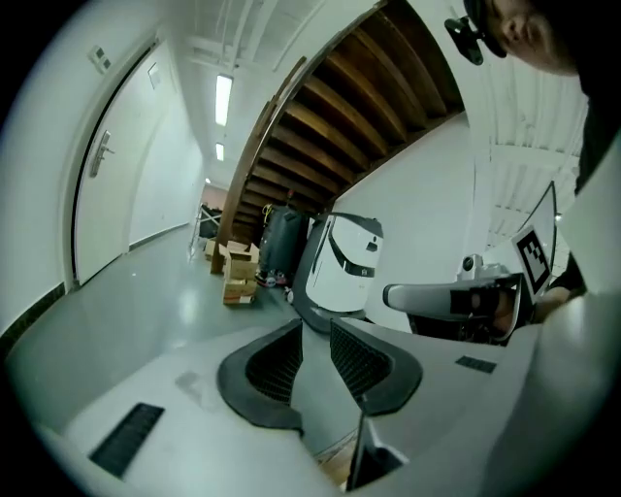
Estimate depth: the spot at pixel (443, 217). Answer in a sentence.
It's 1.02 metres away.

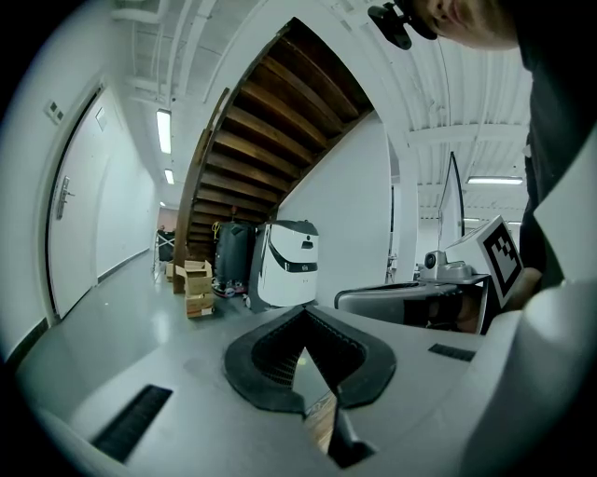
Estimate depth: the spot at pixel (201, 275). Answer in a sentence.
It's 1.41 metres away.

